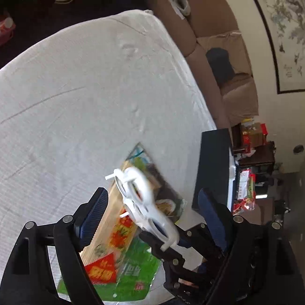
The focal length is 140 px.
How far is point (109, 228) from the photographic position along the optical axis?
17.0 cm

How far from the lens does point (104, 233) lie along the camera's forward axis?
0.534ft

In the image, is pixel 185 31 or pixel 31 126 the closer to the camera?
pixel 31 126

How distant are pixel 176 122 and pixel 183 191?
187mm

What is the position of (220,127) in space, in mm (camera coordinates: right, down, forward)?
(667, -245, 1288)

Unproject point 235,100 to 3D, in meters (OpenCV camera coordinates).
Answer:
(0.988, -0.615, 1.448)

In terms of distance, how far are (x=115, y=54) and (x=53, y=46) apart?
0.12 meters

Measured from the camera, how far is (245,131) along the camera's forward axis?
1.92 m

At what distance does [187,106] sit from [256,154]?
98.90 inches

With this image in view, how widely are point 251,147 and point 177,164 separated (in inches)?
96.72

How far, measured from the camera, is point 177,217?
327 mm

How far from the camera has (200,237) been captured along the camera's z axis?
148 millimetres

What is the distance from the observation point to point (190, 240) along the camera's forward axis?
0.15 meters

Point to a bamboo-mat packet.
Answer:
[111, 237]

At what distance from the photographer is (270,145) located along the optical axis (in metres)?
2.09

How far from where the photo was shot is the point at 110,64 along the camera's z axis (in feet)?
0.67

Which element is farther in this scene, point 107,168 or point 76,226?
point 107,168

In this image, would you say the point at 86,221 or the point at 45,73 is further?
the point at 45,73
